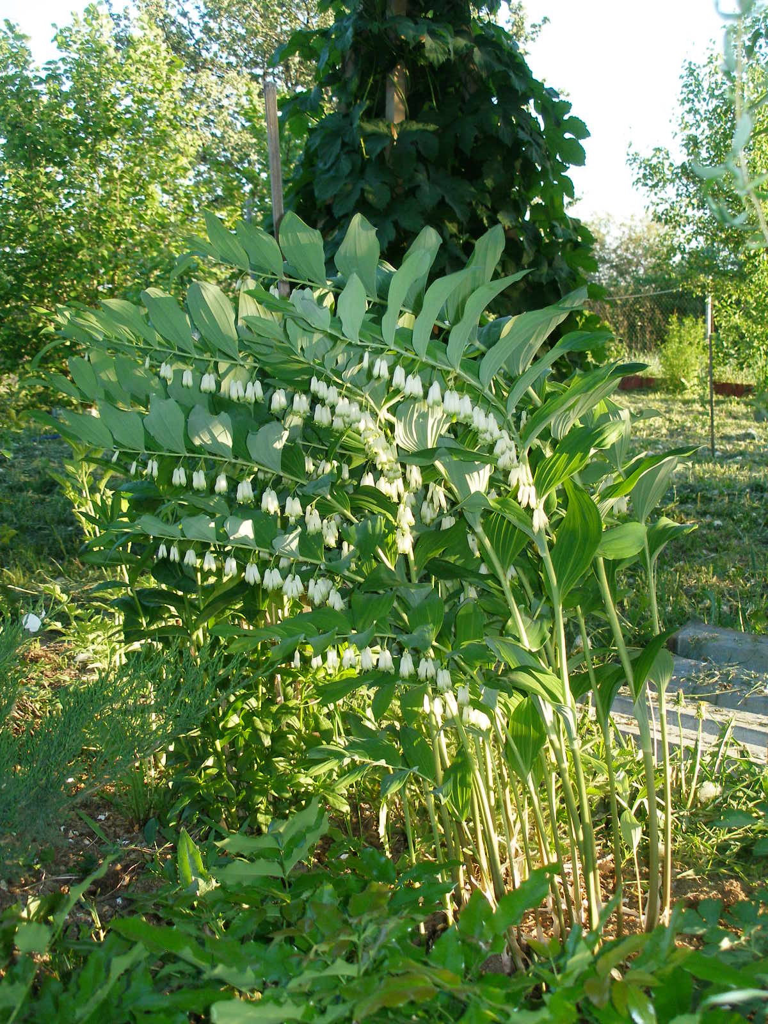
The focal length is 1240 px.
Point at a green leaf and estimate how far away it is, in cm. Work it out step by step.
Pixel: (576, 540)
Opposite edges: (561, 600), (585, 491)
Span in the image = sqrt((585 - 561)**2 + (600 - 491)**2) = 112 px
True span ~ 14.0 cm
Depth = focal length * true span / span in the image = 1240 * 14.0 / 112 = 155.0 cm
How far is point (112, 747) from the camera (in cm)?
176.0
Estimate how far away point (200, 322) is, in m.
1.617
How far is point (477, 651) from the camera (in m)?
1.533
